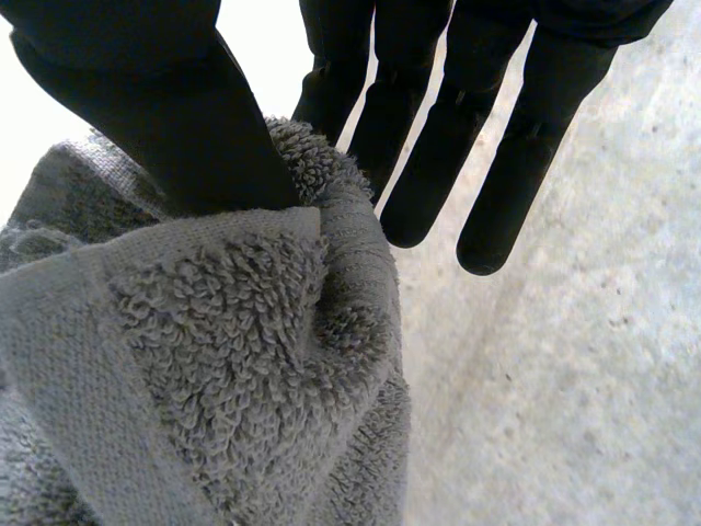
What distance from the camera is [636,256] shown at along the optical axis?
607mm

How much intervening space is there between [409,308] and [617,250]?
1.059 feet

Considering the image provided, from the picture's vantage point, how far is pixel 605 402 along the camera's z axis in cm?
58.1

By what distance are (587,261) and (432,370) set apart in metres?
0.29

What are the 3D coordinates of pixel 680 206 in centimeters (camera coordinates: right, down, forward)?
(46.7, -7.4, 59.7)

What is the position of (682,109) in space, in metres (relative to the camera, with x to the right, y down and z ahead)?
(0.486, -0.217, 0.618)

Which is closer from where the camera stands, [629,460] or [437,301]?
[629,460]

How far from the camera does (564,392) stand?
606mm

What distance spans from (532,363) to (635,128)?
1.262 feet

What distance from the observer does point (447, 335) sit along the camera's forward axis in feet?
2.28

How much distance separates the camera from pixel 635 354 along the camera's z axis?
58.0 centimetres

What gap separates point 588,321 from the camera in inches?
24.17

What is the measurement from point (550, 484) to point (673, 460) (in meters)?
0.15

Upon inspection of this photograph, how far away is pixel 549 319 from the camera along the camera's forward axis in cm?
63.6

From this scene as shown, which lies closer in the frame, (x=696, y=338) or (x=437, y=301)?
(x=696, y=338)

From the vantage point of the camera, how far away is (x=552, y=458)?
59.2 centimetres

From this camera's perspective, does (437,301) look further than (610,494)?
Yes

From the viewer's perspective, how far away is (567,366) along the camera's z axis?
0.61 metres

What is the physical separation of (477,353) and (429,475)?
0.649 feet

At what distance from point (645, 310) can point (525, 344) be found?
6.47 inches

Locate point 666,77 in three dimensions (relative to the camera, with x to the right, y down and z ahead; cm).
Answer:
(47.6, -27.1, 63.6)
